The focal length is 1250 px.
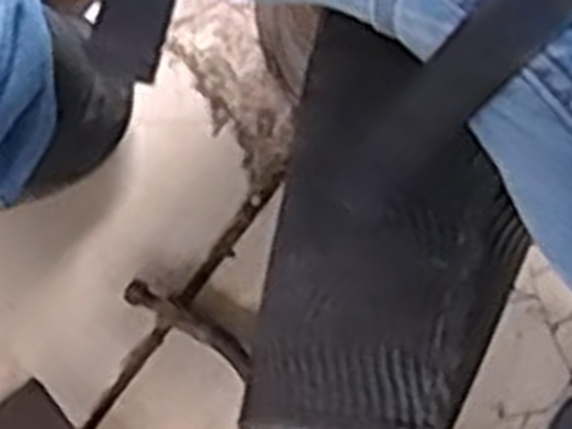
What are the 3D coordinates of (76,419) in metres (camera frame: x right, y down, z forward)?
(-0.115, 0.113, 0.682)

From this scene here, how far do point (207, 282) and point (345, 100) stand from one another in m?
0.202

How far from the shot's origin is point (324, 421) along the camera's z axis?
512mm

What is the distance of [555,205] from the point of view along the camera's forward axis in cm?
41.6

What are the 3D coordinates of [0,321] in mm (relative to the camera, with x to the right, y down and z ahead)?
(-160, 60, 695)

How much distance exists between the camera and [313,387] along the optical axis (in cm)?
52.1

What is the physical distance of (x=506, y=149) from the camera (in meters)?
0.443

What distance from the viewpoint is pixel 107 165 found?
71.5 centimetres

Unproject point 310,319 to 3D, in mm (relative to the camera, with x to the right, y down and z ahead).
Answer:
(10, 45, 532)

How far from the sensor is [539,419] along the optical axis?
0.688m

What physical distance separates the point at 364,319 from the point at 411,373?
29mm

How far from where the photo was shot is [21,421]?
0.679 metres

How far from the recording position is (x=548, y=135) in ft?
1.303

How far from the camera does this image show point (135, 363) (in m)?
0.691
